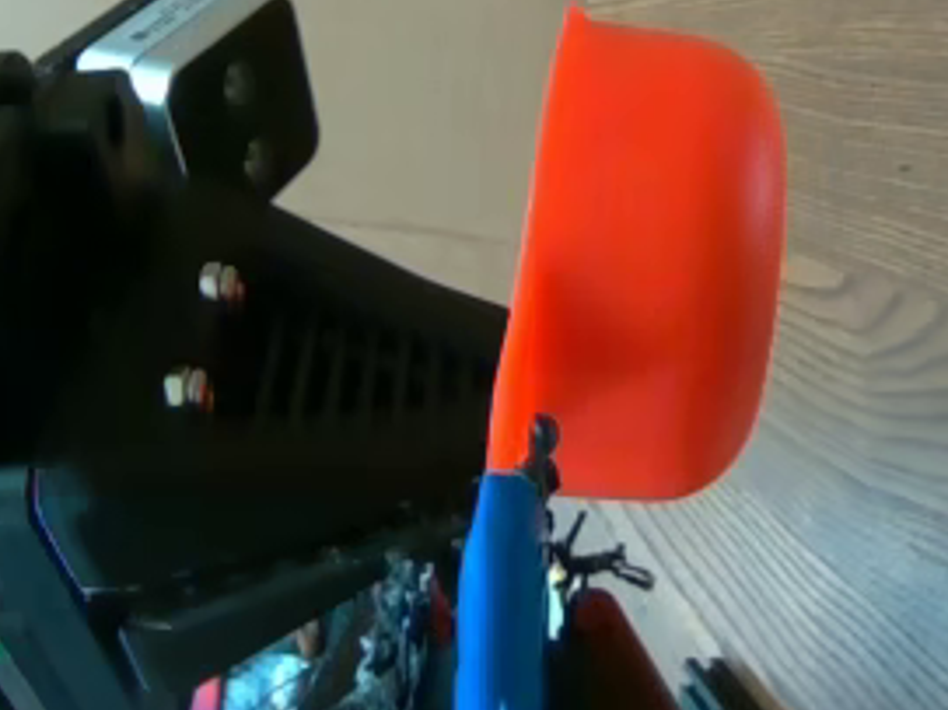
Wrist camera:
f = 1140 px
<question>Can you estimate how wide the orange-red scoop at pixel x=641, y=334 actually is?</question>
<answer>I'd put it at 3.2 cm.</answer>
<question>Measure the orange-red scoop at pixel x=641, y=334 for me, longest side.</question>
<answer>I make the orange-red scoop at pixel x=641, y=334 about 5.9 cm.</answer>
